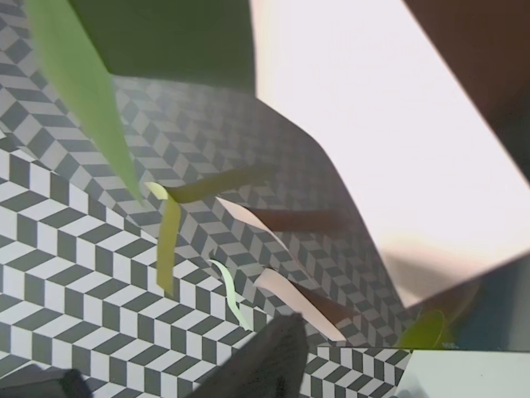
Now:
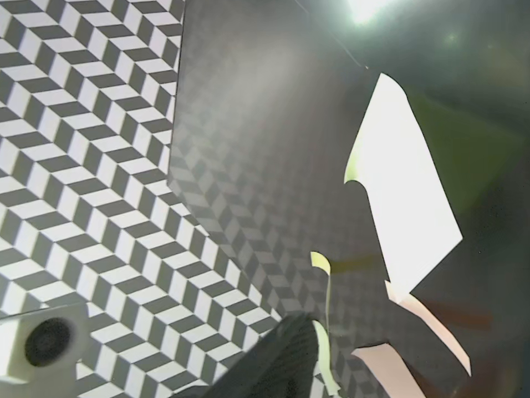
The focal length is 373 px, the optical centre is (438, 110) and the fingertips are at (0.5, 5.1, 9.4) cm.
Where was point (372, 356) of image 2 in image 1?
[272, 285]
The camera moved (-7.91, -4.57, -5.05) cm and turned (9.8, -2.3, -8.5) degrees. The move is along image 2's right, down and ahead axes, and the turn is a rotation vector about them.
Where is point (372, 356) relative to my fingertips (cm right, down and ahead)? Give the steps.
Match in image 1: (272, 285)
Lens distortion: small
Without the rotation = (272, 285) rotated by (-9.8, 2.3, 8.5) degrees = (244, 337)
Shift in x = 244 - 372 = -128 px
Pixels from centre = 244 - 438 = -194 px
Depth = (focal length · move right - pixels from centre · move ahead) / shift = (373 · (-7.91) - (-194) · (-5.05)) / (-128) = (-2950.43 - 979.7) / (-128) = -3930.13 / (-128) = 30.7 cm
Right of the camera ≈ -5.5 cm
Down from the camera ≈ 19.0 cm
From the fingertips = (right, down, depth) - fingertips = (-5.5, 19.0, 30.7) - (0.5, 5.1, 9.4) = (-6.0, 13.9, 21.3) cm
Is that point where the fingertips would close? no
